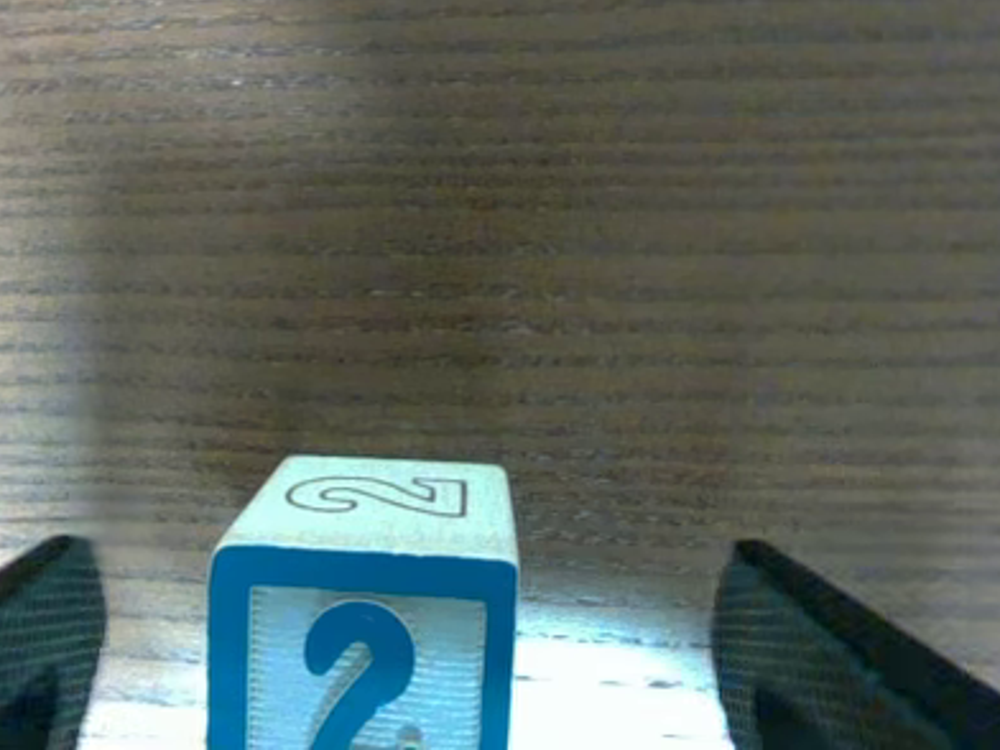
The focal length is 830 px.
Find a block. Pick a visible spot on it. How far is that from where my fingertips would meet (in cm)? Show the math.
Where the fingertips would meet: at (393, 585), depth ≈ 9.5 cm
Block: at (363, 575), depth ≈ 7.9 cm
Ahead = object depth − fingertip depth = 7.9 − 9.5 = -1.6 cm
Right of the fingertips ≈ -0.3 cm
Down from the fingertips ≈ -0.7 cm
Straight-line distance = √(ahead² + right² + down²) = √((-1.6)² + (-0.3)² + (-0.7)²) = 1.8 cm
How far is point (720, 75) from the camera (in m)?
0.103
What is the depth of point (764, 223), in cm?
10.4
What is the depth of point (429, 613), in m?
0.079
